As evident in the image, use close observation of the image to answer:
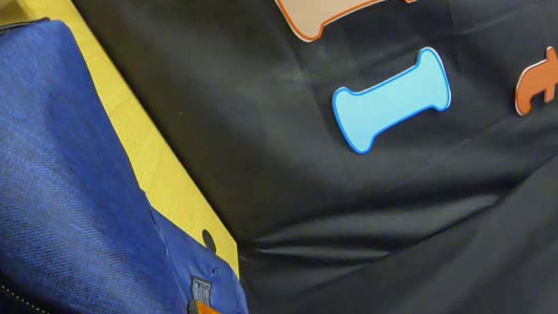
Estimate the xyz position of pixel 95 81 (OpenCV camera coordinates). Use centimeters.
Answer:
(-28.2, -14.0, 46.0)

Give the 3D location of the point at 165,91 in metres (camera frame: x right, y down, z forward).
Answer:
(-0.207, -0.140, 0.589)

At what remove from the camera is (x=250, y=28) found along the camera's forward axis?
1.839ft

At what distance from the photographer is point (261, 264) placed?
825mm

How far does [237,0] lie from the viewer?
53.3cm

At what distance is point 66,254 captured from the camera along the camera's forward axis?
8.1 cm

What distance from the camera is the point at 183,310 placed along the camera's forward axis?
108 mm

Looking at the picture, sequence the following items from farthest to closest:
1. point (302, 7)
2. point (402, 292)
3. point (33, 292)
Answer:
point (402, 292), point (302, 7), point (33, 292)

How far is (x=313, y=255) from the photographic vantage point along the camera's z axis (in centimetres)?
82.1

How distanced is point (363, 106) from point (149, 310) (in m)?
0.646

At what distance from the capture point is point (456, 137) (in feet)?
2.486

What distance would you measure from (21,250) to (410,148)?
0.777m

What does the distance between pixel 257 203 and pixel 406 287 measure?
475mm

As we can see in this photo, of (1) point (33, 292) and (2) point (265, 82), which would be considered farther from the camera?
(2) point (265, 82)

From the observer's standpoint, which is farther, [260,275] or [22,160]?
[260,275]

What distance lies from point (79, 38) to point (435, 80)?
0.718m

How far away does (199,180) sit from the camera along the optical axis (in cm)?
69.5

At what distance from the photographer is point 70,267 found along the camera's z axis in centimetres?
8.1

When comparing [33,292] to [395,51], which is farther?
[395,51]

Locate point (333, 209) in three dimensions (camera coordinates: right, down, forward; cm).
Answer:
(13.2, 13.8, 78.7)

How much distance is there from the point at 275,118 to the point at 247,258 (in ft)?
1.368

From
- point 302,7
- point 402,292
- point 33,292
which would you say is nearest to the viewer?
point 33,292

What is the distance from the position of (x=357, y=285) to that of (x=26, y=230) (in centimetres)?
86.8
